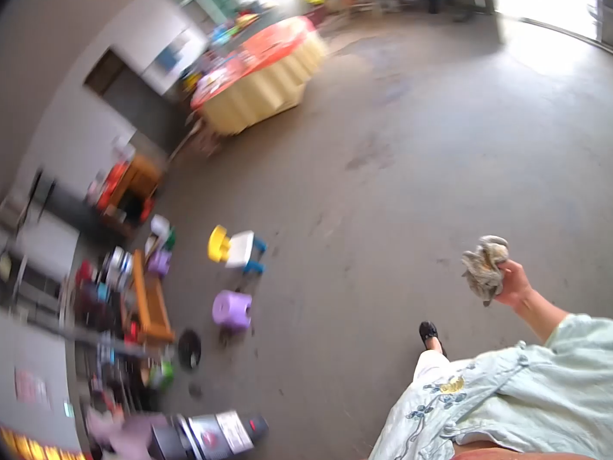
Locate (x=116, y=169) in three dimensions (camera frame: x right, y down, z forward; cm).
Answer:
(-319.2, -93.6, 352.8)

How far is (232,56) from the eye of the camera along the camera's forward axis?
95.01 inches

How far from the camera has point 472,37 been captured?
1.487 meters

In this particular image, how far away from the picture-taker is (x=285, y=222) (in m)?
2.028

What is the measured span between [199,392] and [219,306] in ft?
2.712

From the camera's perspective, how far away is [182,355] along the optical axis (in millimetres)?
2103

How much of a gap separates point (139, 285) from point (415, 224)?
2645 mm

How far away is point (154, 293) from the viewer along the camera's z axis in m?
2.636

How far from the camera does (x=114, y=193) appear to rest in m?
3.583

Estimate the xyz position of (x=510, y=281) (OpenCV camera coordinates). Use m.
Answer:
(0.412, 0.111, 0.425)

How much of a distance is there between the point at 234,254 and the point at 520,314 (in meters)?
1.808

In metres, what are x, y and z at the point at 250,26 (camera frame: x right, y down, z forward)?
(-1.071, -3.255, 3.380)

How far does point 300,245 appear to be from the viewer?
190.2cm

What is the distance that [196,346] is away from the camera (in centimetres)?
207.2

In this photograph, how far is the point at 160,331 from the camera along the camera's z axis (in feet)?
7.167

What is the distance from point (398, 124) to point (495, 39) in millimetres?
1226
